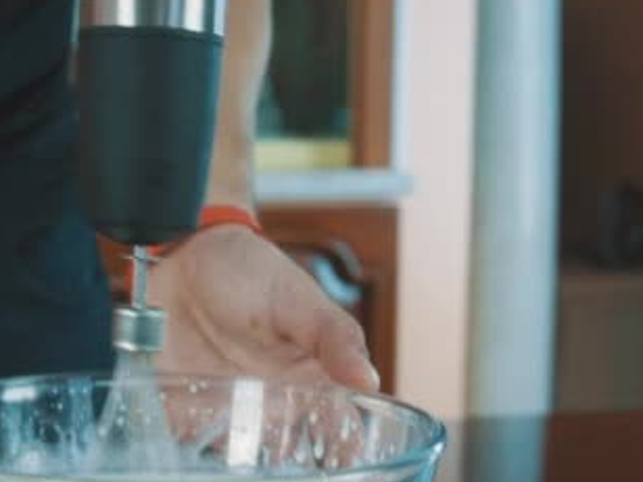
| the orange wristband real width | 1 centimeter |
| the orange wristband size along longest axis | 7 centimeters |
